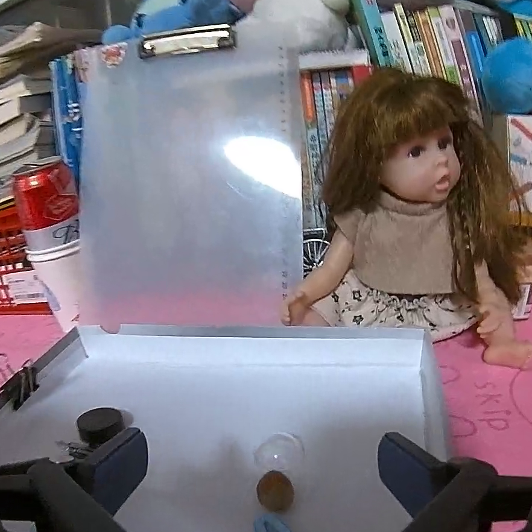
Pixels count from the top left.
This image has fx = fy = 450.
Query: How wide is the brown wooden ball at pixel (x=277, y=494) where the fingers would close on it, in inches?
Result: Roughly 0.9 in.
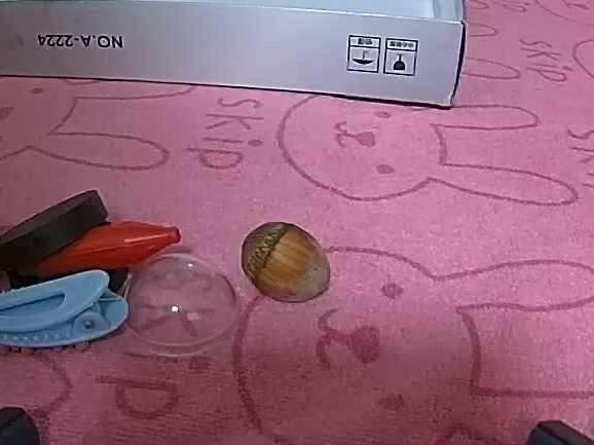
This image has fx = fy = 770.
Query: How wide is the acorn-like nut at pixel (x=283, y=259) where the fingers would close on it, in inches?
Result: Roughly 0.9 in.
